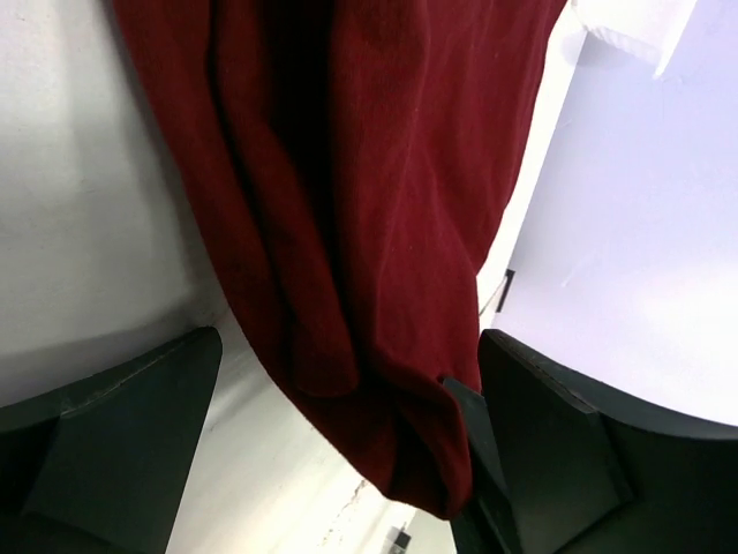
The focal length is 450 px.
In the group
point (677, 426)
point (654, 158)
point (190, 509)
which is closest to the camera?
point (677, 426)

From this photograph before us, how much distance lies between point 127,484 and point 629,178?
0.81m

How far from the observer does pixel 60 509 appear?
7.3 cm

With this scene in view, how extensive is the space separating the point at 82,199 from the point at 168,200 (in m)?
0.02

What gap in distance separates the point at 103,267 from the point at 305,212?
0.05 meters

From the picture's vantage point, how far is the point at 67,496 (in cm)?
7.5

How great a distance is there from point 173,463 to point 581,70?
783 mm

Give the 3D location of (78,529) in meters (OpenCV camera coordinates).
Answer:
(-0.050, 0.043, 0.078)

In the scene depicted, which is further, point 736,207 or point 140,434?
point 736,207

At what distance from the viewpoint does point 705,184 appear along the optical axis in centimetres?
67.0

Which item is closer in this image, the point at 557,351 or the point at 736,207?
the point at 736,207

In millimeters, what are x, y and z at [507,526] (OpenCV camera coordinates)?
(44, 73, 134)

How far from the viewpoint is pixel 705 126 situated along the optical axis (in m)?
0.64

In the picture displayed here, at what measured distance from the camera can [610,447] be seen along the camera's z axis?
0.07m

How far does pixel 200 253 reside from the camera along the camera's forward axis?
0.426ft

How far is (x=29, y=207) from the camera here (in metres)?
0.08

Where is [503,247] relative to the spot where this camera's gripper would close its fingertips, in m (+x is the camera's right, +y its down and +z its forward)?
(0.217, -0.072, 0.533)

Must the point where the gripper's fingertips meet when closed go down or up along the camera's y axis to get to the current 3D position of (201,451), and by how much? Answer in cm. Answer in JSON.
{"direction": "down", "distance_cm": 4.6}

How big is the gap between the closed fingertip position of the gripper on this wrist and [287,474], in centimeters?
14.6

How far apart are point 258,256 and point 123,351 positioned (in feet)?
0.14

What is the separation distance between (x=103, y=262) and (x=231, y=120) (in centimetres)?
4.4

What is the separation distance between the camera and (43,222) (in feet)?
0.29

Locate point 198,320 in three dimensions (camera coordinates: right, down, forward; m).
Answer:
(-0.051, 0.011, 0.140)

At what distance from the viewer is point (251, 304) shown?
12.4 centimetres

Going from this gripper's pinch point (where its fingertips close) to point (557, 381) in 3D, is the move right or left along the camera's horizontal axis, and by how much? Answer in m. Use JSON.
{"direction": "right", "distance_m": 0.046}

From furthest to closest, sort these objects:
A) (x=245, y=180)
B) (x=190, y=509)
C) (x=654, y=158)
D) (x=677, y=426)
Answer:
(x=654, y=158), (x=190, y=509), (x=245, y=180), (x=677, y=426)

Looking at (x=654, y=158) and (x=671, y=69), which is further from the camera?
(x=654, y=158)
